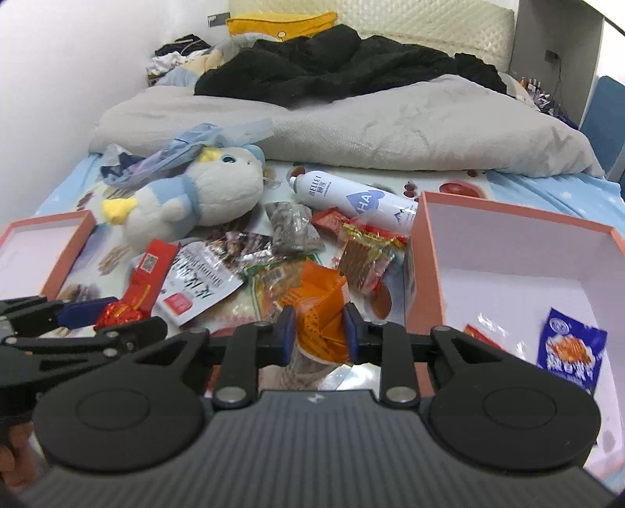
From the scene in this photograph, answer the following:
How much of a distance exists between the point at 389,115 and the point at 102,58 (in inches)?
58.17

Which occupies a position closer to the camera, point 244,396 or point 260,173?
point 244,396

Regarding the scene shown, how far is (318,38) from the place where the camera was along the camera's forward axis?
0.679 metres

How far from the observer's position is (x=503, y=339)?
283 mm

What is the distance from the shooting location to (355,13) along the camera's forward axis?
1309mm

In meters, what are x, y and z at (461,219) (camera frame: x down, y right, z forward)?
(-0.027, 0.169, 0.309)

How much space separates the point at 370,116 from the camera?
21.22 inches

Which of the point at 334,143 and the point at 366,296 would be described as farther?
the point at 334,143

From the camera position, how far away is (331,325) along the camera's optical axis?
134mm

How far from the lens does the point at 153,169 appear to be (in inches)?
14.64

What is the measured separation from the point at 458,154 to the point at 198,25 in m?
2.007

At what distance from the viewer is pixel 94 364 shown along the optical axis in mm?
91

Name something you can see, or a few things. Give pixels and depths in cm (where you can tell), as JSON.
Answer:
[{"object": "blue packet", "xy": [570, 352]}, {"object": "orange snack packet", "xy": [320, 309], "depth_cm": 13.5}, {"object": "plush penguin", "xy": [195, 199], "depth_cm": 36.6}, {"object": "white spray bottle", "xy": [352, 199], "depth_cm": 39.5}, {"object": "red packet", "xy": [149, 270], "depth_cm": 19.2}, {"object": "grey blanket", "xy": [391, 129], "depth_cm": 51.3}]

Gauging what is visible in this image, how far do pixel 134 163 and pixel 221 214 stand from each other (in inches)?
8.90

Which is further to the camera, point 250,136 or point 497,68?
point 497,68

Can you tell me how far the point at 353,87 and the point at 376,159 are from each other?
253 millimetres

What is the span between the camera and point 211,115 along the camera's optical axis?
57.9 centimetres

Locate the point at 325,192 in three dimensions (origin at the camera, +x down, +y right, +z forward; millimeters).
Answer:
(-71, 12, 410)
